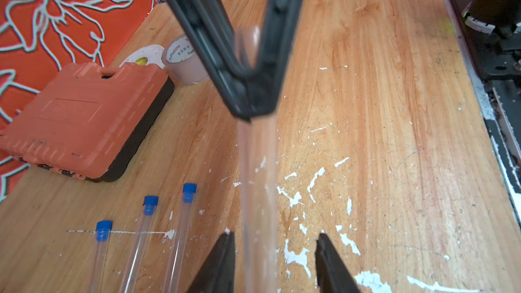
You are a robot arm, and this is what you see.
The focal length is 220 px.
Say how far the tool tip is from the blue stopper @ <188, 186>.
[a] 15.0 in
[b] 8.6 in
[c] 25.9 in
[d] 44.9 in
=> [b]
I need the approach-axis distance from the fingertips to the test tube @ <134, 261>.
[a] 5.4 in
[b] 3.8 in
[c] 7.7 in
=> [b]
How much should the claw move across and up or down to aim at the test tube @ <134, 261>?
[a] right by 6.6 in, up by 6.5 in
[b] left by 6.6 in, down by 6.5 in
[c] right by 6.6 in, down by 6.5 in
[d] left by 6.6 in, up by 6.5 in
=> [b]
How far forward is the orange case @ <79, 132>, measured from the fingertips along where the gripper points?
[a] 15.8 in
[b] 8.8 in
[c] 4.9 in
=> [b]
how much do we shift the wrist sideways to center the fingers on the orange case
[a] left by 11.8 in
[b] right by 11.8 in
=> [a]
